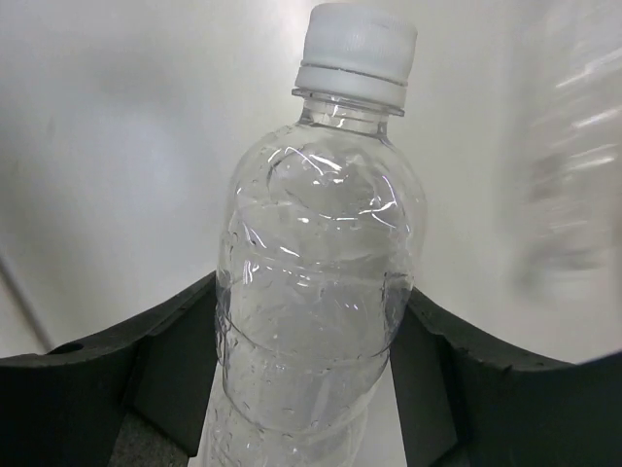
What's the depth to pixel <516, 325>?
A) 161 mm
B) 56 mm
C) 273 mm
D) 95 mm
C) 273 mm

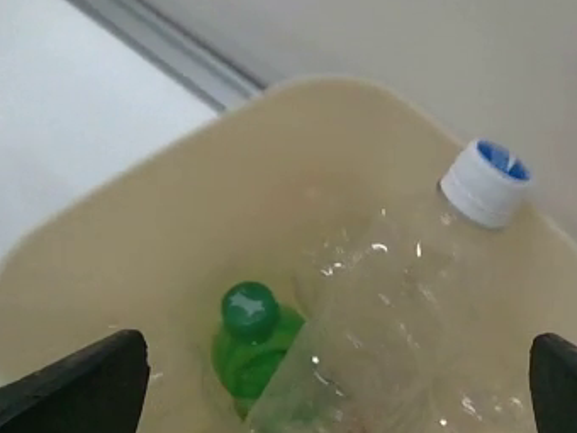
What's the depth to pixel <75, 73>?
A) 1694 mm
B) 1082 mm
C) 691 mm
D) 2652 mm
C) 691 mm

